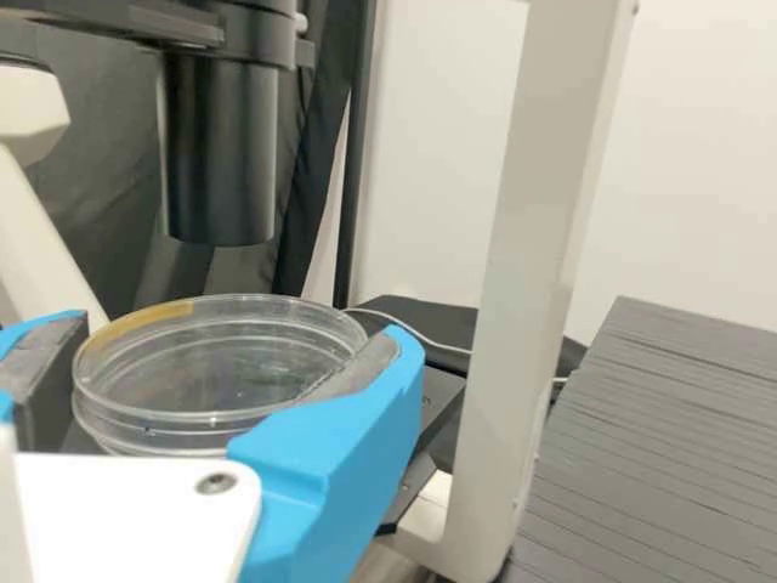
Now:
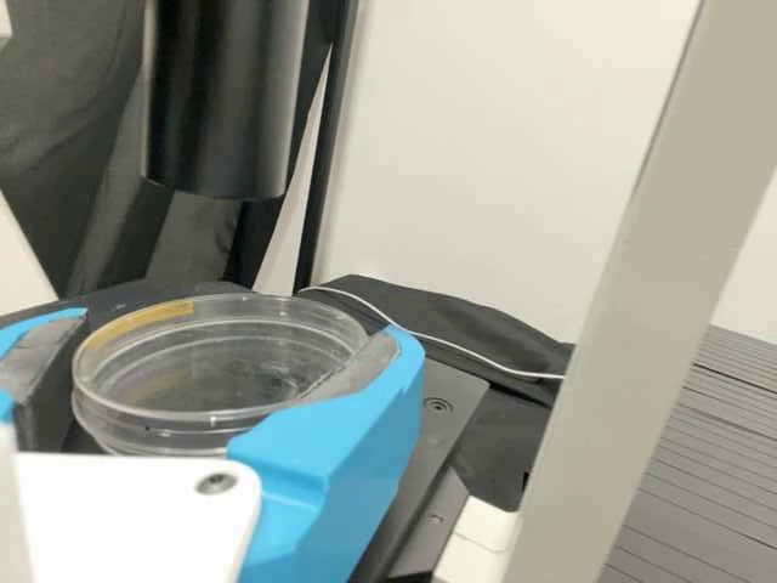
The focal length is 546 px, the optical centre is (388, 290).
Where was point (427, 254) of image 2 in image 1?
[455, 271]
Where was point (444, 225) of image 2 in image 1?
[469, 242]
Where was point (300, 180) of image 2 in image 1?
[332, 212]
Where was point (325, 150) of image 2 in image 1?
[353, 182]
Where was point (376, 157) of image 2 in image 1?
[400, 184]
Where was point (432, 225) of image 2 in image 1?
[457, 243]
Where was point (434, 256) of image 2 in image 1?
[461, 273]
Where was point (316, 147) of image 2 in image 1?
[344, 180]
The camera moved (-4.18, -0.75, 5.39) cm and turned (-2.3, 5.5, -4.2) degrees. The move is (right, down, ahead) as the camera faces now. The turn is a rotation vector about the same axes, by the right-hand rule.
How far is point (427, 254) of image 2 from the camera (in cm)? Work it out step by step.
Same point in image 1: (455, 271)
Lens distortion: small
With the camera's turn undone = (455, 271) rotated by (2.3, -5.5, 4.2) degrees = (404, 252)
Parallax in x = 404 − 427 = -23 px
Pixels from centre = 404 − 388 = 16 px
Depth = (focal length × move right − pixels from centre × move ahead) / parallax = (546 × (-4.18) − 16 × 5.39) / (-23) = (-2282.28 − 86.24) / (-23) = -2368.52 / (-23) = 103.0 cm
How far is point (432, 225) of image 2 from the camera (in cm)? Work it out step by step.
Same point in image 1: (457, 243)
Lens distortion: small
With the camera's turn undone = (457, 243) rotated by (2.3, -5.5, 4.2) degrees = (408, 225)
Parallax in x = 408 − 432 = -24 px
Pixels from centre = 408 − 388 = 20 px
Depth = (focal length × move right − pixels from centre × move ahead) / parallax = (546 × (-4.18) − 20 × 5.39) / (-24) = (-2282.28 − 107.8) / (-24) = -2390.08 / (-24) = 99.6 cm
